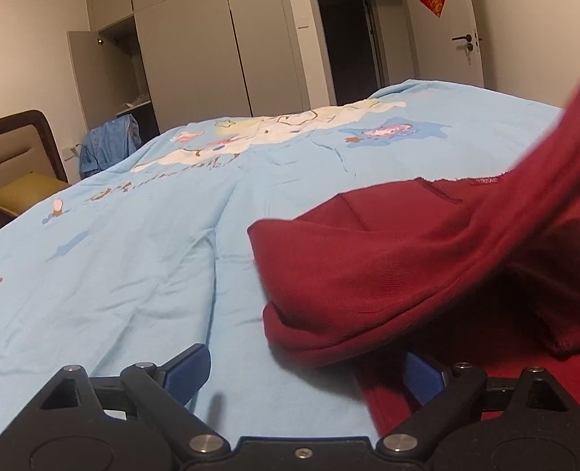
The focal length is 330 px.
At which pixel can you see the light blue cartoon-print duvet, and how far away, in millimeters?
[123,273], 308 millimeters

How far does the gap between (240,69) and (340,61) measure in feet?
5.984

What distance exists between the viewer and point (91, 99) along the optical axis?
2413mm

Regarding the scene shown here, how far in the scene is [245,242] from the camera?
0.329 m

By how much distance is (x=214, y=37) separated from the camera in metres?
2.444

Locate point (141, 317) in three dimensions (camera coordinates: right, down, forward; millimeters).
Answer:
(-111, 58, 223)

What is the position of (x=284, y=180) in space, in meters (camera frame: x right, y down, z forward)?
(-0.008, -0.082, 0.494)

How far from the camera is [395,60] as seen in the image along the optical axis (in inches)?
135.43

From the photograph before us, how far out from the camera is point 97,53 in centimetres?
243.3

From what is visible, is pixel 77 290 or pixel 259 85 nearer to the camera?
pixel 77 290

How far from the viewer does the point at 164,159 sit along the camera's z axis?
106.7cm

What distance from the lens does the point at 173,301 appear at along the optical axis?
235 millimetres

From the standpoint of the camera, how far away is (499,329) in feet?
0.479

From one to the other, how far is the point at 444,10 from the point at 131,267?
2.614 meters

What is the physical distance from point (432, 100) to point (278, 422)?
112.5 cm

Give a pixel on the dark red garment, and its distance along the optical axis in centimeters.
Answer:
(388, 264), 15.6 centimeters

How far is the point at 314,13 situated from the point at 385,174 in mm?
2661

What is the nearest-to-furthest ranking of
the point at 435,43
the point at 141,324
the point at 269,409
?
the point at 269,409, the point at 141,324, the point at 435,43

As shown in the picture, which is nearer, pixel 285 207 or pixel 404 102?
pixel 285 207
